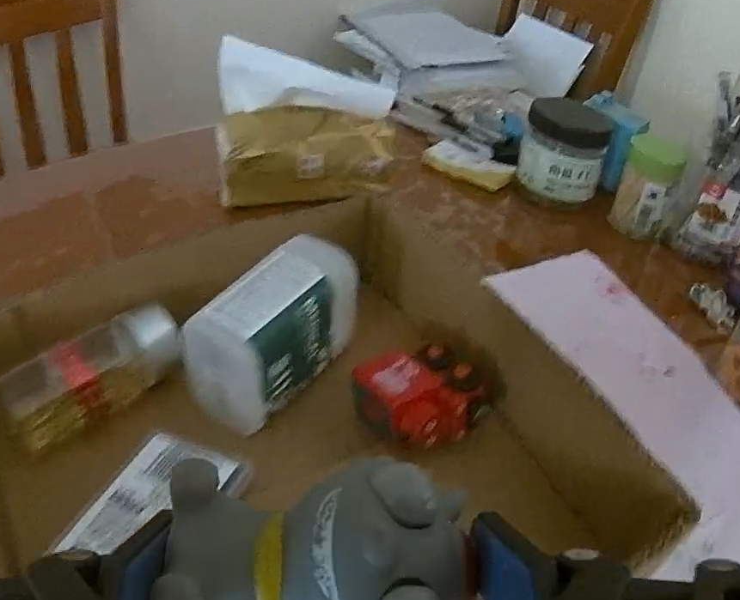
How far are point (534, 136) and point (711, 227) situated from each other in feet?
0.536

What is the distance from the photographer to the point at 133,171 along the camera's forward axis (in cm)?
51.8

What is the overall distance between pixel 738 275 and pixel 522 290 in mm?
188

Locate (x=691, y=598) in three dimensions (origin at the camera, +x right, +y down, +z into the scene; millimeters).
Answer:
(49, 43, 79)

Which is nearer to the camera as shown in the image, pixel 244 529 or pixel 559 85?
pixel 244 529

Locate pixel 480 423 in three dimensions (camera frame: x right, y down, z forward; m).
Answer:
(0.056, 0.061, 0.312)

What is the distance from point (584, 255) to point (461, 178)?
13.3 centimetres

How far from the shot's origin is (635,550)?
24.3 cm

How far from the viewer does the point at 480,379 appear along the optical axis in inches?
11.52

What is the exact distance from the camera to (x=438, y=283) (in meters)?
0.338

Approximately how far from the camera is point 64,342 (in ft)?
0.898

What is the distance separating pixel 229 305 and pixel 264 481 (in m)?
0.082

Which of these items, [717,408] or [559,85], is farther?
[559,85]

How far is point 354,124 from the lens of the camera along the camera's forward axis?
1.559ft

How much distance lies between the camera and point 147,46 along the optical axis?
1105 mm

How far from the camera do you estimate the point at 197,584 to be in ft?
0.375

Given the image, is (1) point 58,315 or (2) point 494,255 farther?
(2) point 494,255
